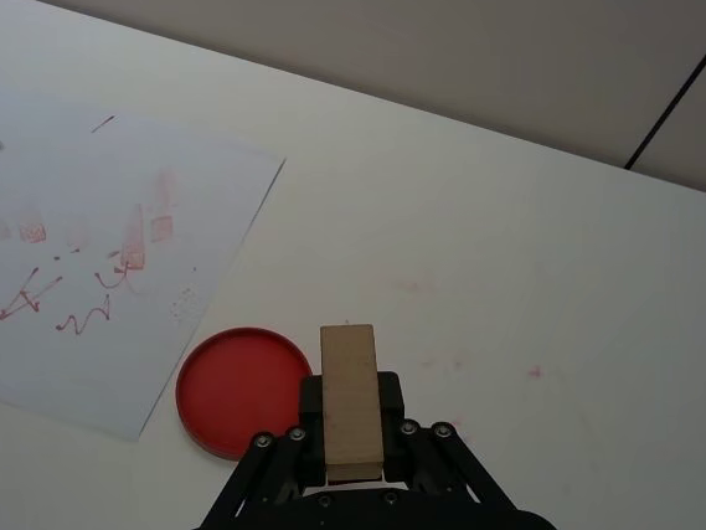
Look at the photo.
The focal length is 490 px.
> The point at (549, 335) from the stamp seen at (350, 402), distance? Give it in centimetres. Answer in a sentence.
The point at (549, 335) and the stamp seen at (350, 402) are 18.0 cm apart.
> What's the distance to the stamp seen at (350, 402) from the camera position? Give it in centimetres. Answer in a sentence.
The stamp seen at (350, 402) is at a depth of 15.1 cm.
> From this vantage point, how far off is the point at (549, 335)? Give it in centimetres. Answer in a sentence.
The z-distance from the camera to the point at (549, 335) is 28.9 cm.
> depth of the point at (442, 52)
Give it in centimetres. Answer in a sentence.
The point at (442, 52) has a depth from the camera of 36.4 cm.
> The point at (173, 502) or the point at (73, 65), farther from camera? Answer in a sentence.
Measured from the camera, the farther of the point at (173, 502) and the point at (73, 65) is the point at (73, 65).
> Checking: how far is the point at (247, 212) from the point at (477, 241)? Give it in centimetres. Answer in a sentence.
The point at (247, 212) and the point at (477, 241) are 14.9 cm apart.
